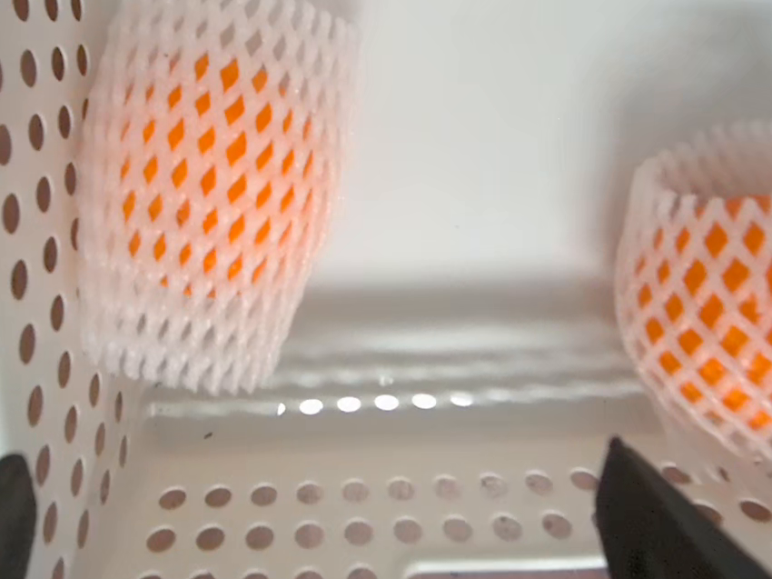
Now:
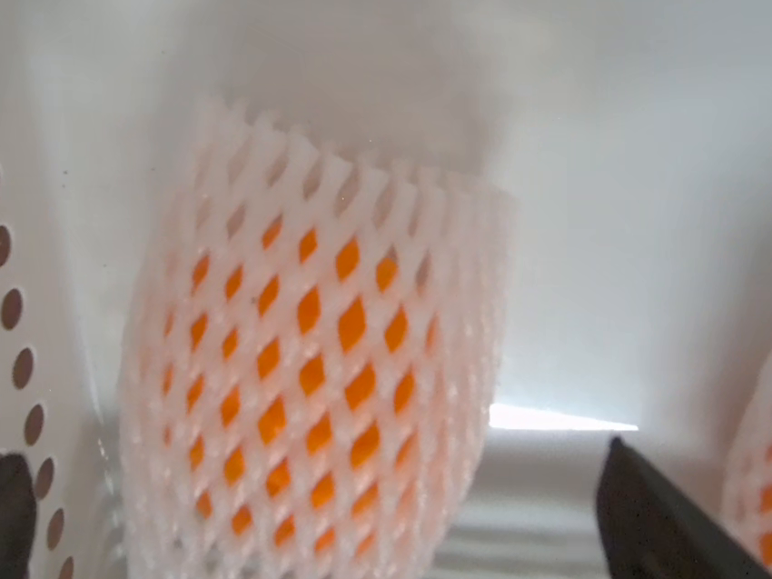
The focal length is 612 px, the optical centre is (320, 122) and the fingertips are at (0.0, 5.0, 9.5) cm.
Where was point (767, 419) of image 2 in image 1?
[635, 216]
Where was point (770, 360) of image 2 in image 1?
[635, 178]
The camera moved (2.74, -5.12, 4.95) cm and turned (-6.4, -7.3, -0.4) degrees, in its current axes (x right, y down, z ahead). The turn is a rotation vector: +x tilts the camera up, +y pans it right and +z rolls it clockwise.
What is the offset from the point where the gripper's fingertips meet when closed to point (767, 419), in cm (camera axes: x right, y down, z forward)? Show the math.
In image 1: (635, 216)
Lens distortion: small
Without the rotation = (635, 216) rotated by (6.4, 7.3, 0.4) degrees = (736, 154)
Shift in y = 154 − 419 = -265 px
Pixels from centre = 154 − 122 = 32 px
Depth = (focal length × move down − pixels from centre × move ahead) ÷ shift = (612 × (-5.12) − 32 × 4.95) ÷ (-265) = (-3133.44 − 158.4) ÷ (-265) = -3291.84 ÷ (-265) = 12.4 cm
Right of the camera ≈ 9.1 cm
Down from the camera ≈ 5.6 cm
Offset = (right, down, depth) − fingertips = (9.1, 5.6, 12.4) − (0.0, 5.0, 9.5) = (9.1, 0.6, 2.9) cm
Between the fingers? no
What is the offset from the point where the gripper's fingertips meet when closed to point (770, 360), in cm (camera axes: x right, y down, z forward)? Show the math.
In image 1: (635, 178)
Lens distortion: small
Without the rotation = (635, 178) rotated by (6.4, 7.3, 0.4) degrees = (739, 114)
Shift in y = 114 − 360 = -246 px
Pixels from centre = 114 − 122 = -8 px
Depth = (focal length × move down − pixels from centre × move ahead) ÷ shift = (612 × (-5.12) − (-8) × 4.95) ÷ (-246) = (-3133.44 − (-39.6)) ÷ (-246) = -3093.84 ÷ (-246) = 12.6 cm
Right of the camera ≈ 9.3 cm
Down from the camera ≈ 4.6 cm
Offset = (right, down, depth) − fingertips = (9.3, 4.6, 12.6) − (0.0, 5.0, 9.5) = (9.3, -0.4, 3.1) cm
Between the fingers? no
